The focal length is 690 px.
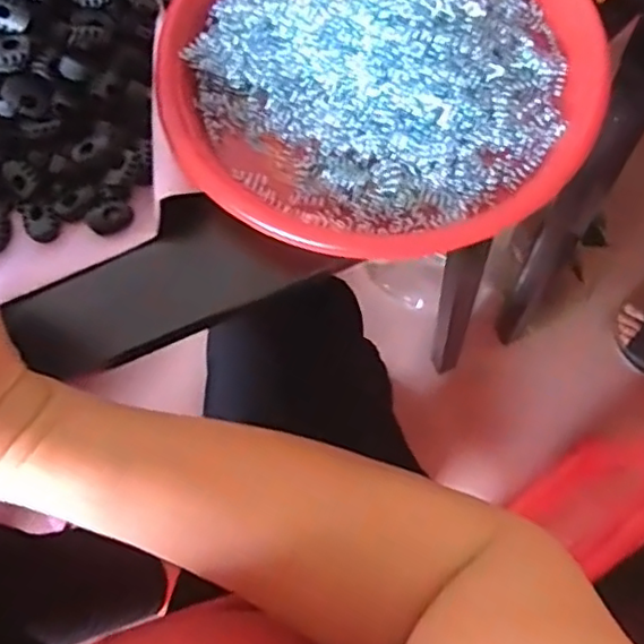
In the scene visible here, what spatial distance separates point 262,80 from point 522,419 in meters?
0.834

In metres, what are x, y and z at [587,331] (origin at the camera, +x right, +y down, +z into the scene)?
(0.420, 0.015, 1.059)

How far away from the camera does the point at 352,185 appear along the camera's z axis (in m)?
0.354

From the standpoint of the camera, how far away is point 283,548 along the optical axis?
310 millimetres

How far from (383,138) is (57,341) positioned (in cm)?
19.2

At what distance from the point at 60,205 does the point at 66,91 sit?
2.36 inches

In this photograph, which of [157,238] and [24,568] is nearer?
[157,238]

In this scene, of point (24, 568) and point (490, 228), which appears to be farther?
point (24, 568)

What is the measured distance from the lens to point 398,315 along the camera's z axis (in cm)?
109.1

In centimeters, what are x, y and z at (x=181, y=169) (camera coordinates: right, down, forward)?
(-7.0, -7.8, 35.1)

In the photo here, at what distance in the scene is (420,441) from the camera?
1105 mm

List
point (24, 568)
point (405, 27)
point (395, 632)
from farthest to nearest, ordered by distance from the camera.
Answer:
point (24, 568)
point (405, 27)
point (395, 632)

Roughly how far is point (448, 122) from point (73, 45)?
20.2 cm

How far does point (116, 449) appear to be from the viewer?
31.1 cm

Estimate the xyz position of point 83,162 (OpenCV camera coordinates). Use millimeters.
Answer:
(-121, -82, 360)

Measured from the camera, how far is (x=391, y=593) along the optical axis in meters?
0.304

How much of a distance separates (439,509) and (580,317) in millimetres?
840

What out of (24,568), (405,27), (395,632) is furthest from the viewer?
(24,568)

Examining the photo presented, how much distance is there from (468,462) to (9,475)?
2.878 ft

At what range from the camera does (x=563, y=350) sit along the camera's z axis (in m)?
1.065

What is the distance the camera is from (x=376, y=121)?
35.7cm

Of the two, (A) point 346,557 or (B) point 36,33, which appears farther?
(B) point 36,33

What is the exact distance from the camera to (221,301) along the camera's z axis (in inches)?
13.95
